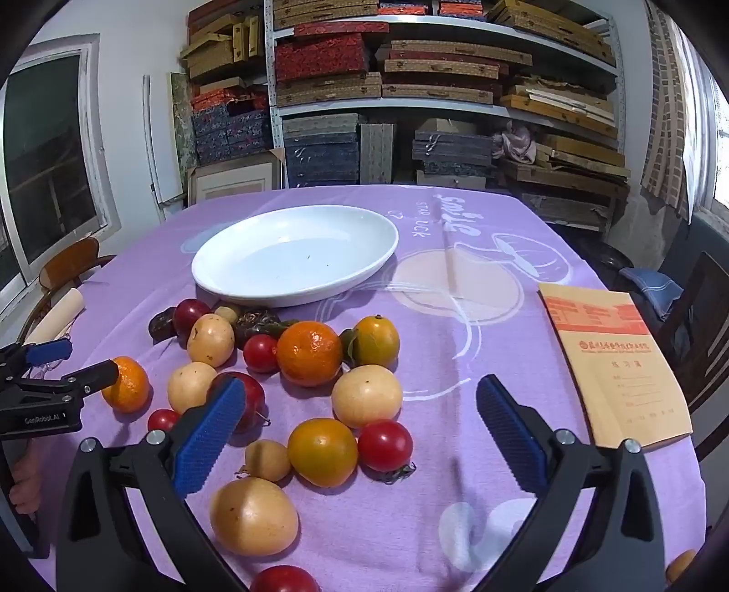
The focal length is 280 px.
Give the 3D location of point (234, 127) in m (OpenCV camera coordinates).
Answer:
(-0.729, -0.999, 1.279)

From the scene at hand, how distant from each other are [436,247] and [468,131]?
4.008ft

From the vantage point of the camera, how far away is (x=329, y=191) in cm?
65.8

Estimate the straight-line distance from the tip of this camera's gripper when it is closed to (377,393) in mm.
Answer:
34

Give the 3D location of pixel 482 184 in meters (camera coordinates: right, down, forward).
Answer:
(0.605, -0.569, 1.210)

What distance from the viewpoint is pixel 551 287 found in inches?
10.58

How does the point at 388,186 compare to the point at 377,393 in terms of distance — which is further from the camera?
the point at 388,186

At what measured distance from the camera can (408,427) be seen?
16.4 cm

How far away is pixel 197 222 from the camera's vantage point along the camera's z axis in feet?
1.865

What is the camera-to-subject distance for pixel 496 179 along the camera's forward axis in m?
1.220

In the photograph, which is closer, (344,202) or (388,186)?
(344,202)

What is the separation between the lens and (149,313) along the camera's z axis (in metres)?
0.275

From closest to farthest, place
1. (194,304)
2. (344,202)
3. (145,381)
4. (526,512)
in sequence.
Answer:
(526,512) → (145,381) → (194,304) → (344,202)

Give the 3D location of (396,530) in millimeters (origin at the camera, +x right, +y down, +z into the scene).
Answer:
(19, 122, 110)

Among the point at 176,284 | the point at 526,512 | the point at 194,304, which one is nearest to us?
the point at 526,512

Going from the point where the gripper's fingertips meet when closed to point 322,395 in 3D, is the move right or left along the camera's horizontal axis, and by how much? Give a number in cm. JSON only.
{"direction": "left", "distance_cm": 2.8}

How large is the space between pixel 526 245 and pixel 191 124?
1885 mm

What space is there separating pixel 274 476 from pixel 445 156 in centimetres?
139.0

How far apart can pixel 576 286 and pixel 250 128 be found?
1644 mm

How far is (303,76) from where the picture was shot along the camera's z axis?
969 mm

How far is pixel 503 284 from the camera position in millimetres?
291

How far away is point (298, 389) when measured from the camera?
193mm

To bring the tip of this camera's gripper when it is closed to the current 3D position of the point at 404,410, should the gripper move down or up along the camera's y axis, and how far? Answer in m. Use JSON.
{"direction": "down", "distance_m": 0.037}

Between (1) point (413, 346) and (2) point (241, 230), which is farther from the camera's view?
(2) point (241, 230)

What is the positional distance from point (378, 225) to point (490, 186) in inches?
46.67

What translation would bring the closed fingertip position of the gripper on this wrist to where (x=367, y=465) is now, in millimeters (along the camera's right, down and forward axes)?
(3, 54, 4)

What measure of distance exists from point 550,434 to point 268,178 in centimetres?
148.9
